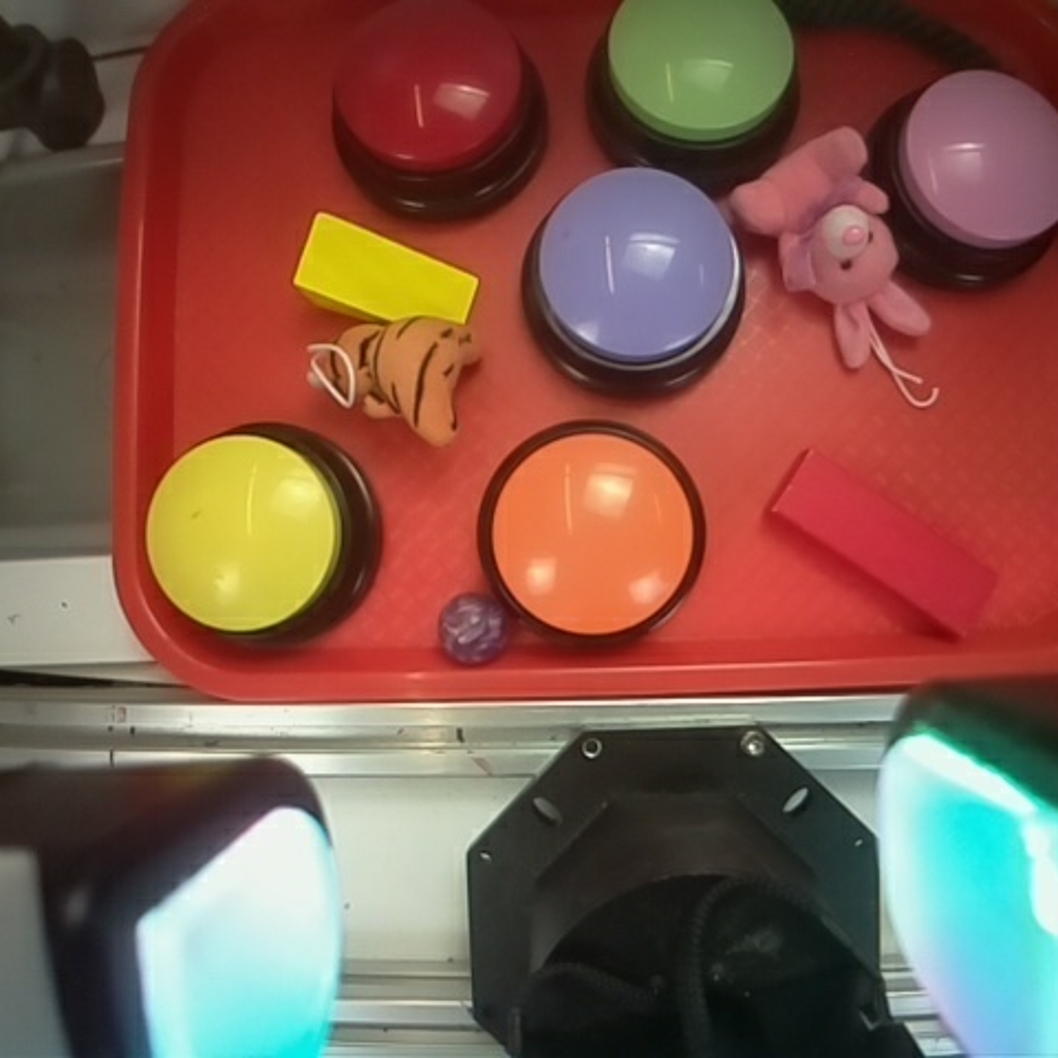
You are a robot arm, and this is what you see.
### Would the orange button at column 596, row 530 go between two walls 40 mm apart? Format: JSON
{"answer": false}

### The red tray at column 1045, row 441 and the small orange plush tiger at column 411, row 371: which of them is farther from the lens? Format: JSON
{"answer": "red tray"}

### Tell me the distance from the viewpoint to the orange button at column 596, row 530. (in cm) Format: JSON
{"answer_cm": 25.6}

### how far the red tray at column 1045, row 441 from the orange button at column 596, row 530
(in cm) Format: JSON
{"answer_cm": 19.4}

